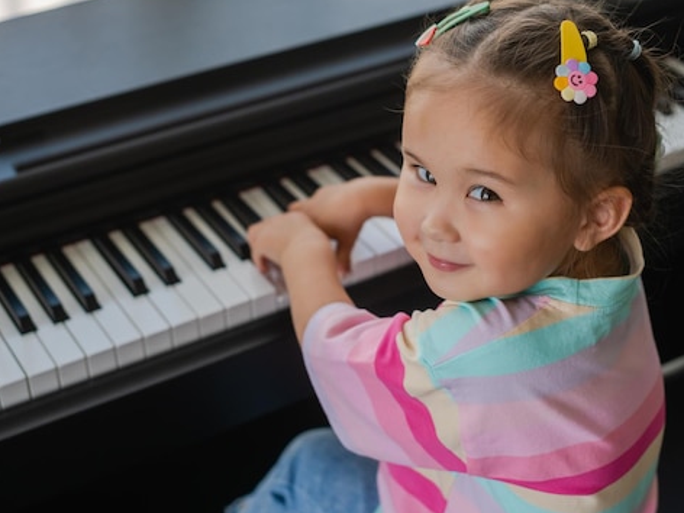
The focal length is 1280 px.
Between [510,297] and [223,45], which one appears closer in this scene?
[510,297]

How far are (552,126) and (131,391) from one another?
1.91ft

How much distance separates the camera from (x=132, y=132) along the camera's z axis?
4.93 ft

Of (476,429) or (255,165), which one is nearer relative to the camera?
(476,429)

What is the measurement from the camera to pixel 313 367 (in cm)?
125

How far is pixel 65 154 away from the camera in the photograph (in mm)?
1465

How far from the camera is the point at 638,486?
1.19m

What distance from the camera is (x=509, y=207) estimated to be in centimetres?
106

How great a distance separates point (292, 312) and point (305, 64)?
39cm

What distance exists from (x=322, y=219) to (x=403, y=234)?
338 millimetres

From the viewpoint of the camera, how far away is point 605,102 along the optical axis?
1.04m

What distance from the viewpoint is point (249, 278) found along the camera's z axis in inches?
56.9

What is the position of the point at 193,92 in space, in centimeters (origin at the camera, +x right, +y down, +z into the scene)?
(-18, -20, 157)

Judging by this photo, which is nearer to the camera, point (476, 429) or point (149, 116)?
point (476, 429)

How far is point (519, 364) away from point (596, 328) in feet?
0.26

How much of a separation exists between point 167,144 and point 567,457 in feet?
2.13

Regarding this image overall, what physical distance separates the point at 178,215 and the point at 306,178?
0.17m

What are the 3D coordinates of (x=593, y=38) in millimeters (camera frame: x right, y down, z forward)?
(204, -177, 1034)

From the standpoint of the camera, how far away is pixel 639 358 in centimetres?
116

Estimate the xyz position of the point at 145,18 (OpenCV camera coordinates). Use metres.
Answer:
(-0.26, -0.31, 1.69)

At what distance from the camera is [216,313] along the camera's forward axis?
1.40 metres
